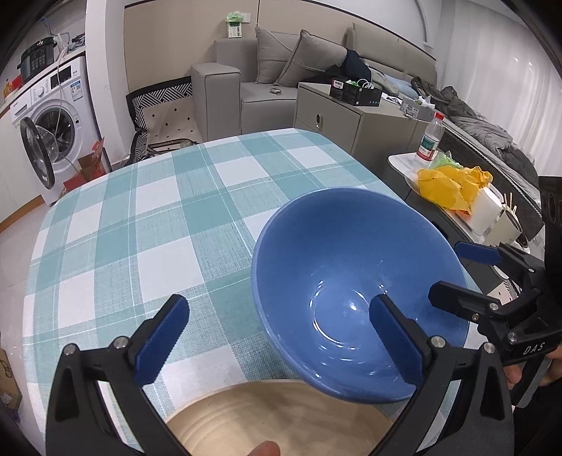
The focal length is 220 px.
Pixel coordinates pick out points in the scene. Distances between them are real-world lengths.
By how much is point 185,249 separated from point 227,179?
148 mm

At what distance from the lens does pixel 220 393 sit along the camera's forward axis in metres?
0.115

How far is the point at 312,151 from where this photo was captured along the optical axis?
0.428 metres

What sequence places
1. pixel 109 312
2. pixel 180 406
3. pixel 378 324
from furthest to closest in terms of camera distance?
pixel 109 312
pixel 180 406
pixel 378 324

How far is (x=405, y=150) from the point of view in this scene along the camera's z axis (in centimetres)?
80.7

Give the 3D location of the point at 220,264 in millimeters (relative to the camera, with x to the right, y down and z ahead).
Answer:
(-68, 35, 237)

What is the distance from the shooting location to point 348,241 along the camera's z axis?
19.7 cm

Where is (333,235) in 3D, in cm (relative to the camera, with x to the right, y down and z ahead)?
(4.9, 0.2, 19.3)

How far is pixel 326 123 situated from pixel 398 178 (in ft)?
1.166

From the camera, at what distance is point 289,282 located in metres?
0.162

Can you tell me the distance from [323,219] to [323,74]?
1432 millimetres

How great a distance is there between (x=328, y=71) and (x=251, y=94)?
59.3 cm

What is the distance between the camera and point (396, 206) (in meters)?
0.176

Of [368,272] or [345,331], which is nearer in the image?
[345,331]

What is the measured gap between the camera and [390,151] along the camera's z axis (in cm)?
76.1

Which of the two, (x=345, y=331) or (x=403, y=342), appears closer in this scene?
(x=403, y=342)

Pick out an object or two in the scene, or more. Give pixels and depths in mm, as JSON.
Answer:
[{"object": "table", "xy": [139, 218], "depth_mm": 271}, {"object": "large blue bowl", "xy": [355, 280], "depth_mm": 200}, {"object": "yellow bag", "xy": [453, 186], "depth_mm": 405}, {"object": "beige plate", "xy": [281, 418], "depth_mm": 129}, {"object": "bottle", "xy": [431, 140], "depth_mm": 576}]

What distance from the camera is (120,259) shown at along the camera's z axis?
0.224 m
